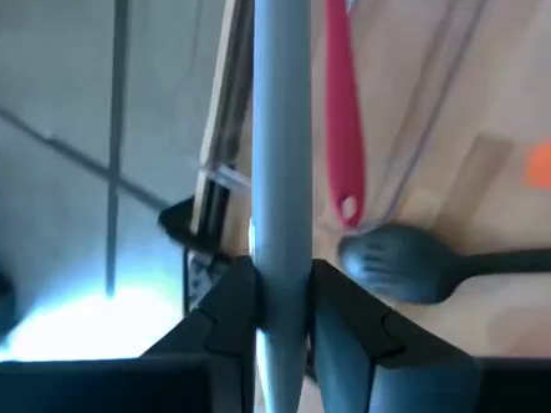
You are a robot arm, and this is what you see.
* **the grey utensil handle at (280, 139) depth from viewpoint:** 93 millimetres
* **measured distance pixel (377, 289) to the grey utensil handle at (280, 139):** 269 millimetres
* **the red utensil at (340, 102) depth:** 241 millimetres
* **pixel (80, 41) distance to camera:** 1649 millimetres
* **farther object (pixel (389, 241) | pixel (187, 72)):** pixel (187, 72)
